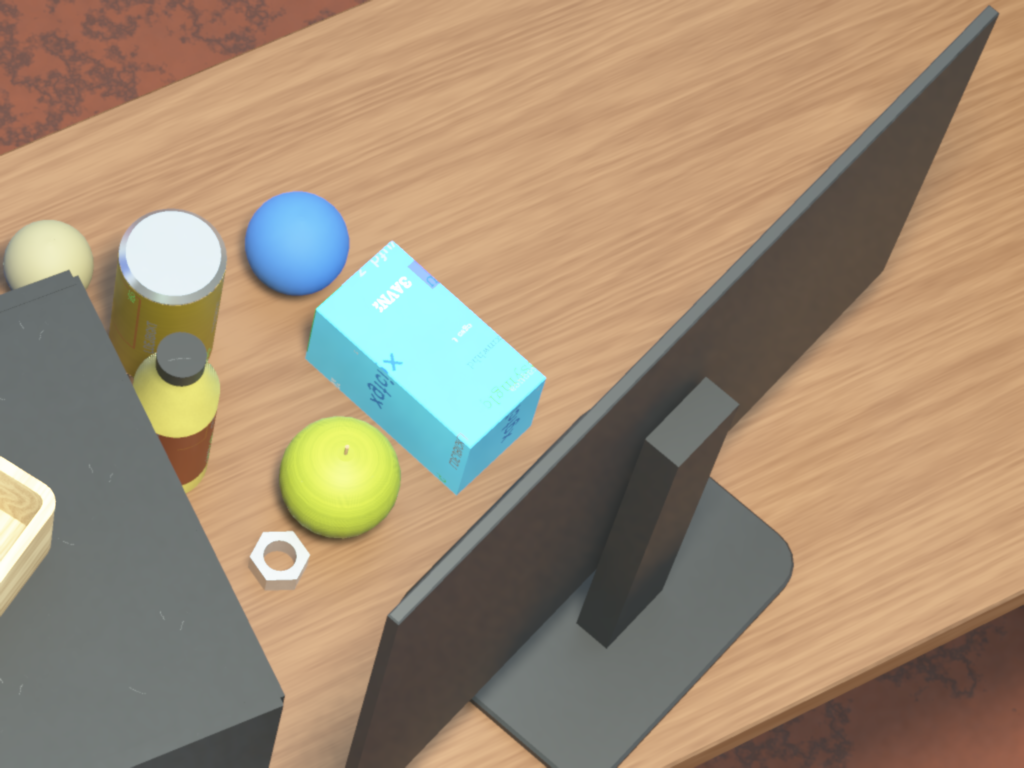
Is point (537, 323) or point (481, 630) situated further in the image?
point (537, 323)

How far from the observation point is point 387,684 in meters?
2.440

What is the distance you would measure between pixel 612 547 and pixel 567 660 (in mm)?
127

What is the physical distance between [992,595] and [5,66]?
111.9cm

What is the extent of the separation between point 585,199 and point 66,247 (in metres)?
0.352

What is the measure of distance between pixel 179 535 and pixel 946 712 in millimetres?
1026

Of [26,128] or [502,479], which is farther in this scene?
[26,128]

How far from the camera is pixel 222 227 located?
2901 mm

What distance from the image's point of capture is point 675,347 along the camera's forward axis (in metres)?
2.455

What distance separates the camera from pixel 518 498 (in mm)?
2393

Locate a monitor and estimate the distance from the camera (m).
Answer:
(617, 497), 2.627 m

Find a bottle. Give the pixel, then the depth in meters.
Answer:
(181, 403), 2.710 meters

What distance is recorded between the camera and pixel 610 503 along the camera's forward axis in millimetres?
2621

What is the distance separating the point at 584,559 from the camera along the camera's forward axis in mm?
2679

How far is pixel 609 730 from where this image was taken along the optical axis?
109.22 inches

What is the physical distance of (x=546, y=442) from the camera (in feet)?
9.400

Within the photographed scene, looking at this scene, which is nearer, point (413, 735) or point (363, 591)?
point (413, 735)

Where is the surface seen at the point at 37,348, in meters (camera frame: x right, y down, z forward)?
(-0.281, -0.021, 2.672)

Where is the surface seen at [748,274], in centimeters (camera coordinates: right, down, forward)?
(13.0, -6.0, 248.4)
